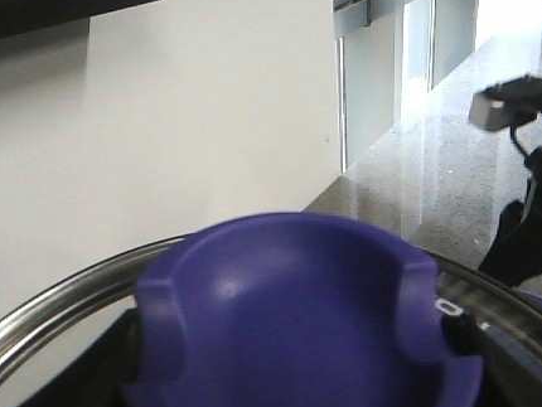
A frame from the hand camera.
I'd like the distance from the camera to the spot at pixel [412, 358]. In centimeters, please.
9.8 cm.
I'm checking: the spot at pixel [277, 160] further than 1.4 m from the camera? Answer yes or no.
No.
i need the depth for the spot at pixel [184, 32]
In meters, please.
0.516 m.
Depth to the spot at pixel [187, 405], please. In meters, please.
0.094 m.
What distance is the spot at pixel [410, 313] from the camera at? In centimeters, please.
10.3 cm.
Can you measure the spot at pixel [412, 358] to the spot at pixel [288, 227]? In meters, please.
0.035 m.
